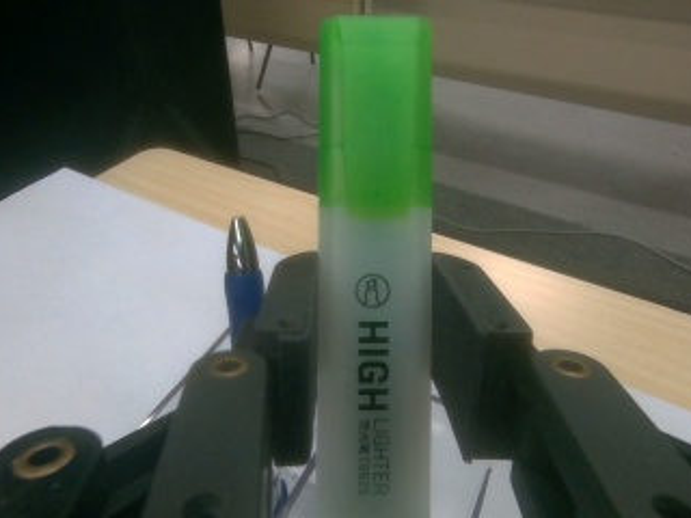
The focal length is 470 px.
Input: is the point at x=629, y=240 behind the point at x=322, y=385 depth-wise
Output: Yes.
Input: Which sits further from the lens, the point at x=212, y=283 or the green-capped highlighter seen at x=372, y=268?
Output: The point at x=212, y=283.
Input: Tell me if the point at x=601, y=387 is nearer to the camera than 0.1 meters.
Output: Yes.
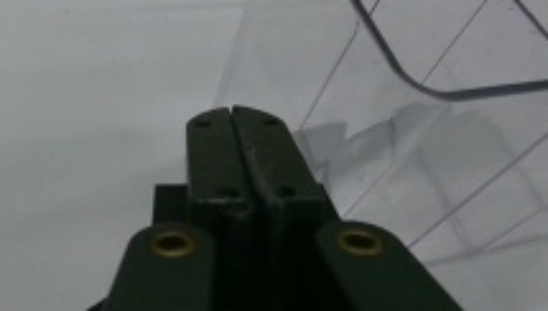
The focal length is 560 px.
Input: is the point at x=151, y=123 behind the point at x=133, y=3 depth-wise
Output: No.
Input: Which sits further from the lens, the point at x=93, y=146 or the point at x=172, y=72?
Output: The point at x=172, y=72.
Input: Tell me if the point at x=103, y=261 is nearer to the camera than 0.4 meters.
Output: Yes.
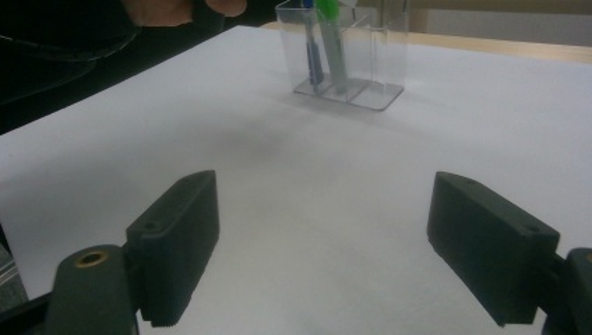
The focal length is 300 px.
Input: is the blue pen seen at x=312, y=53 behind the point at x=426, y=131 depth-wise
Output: Yes.
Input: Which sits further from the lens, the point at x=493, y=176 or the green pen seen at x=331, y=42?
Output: The green pen seen at x=331, y=42.
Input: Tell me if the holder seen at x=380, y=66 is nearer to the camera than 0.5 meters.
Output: Yes.
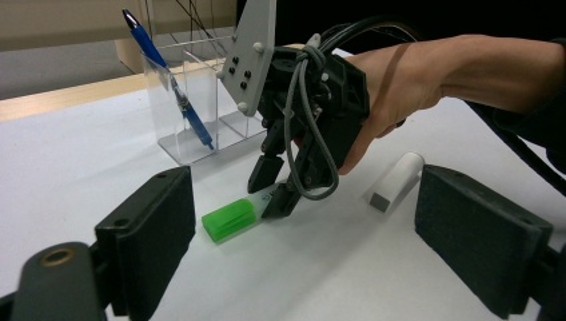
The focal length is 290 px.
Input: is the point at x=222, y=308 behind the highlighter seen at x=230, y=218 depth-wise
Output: No.
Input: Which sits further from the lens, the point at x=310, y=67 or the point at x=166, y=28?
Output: The point at x=166, y=28.
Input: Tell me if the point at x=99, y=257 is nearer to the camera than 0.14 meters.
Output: Yes.
